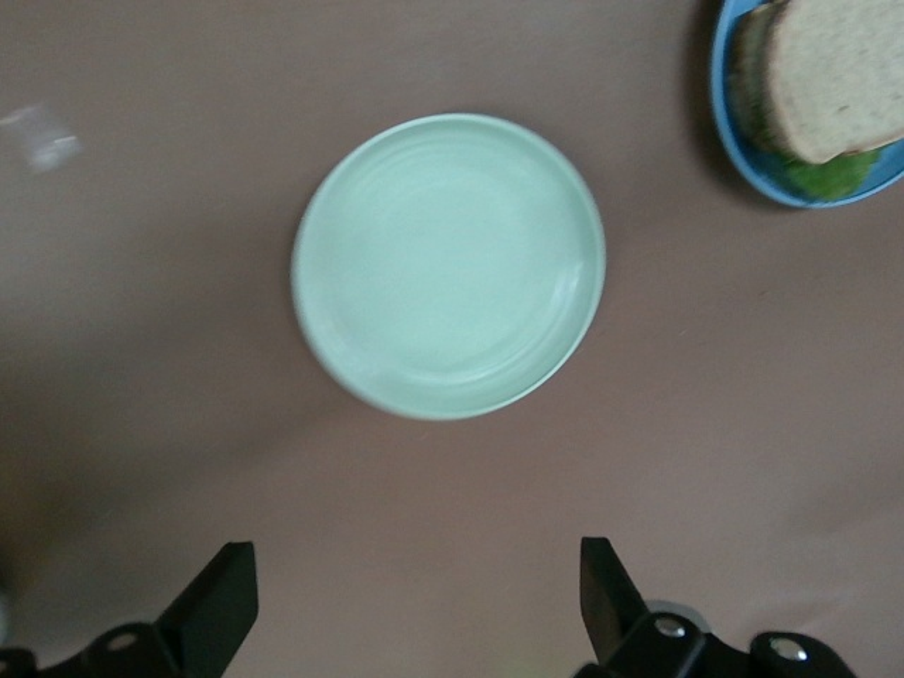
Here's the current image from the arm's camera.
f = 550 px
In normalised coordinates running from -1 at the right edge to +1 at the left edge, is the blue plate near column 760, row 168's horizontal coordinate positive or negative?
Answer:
negative
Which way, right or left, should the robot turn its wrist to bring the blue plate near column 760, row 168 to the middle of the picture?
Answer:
right
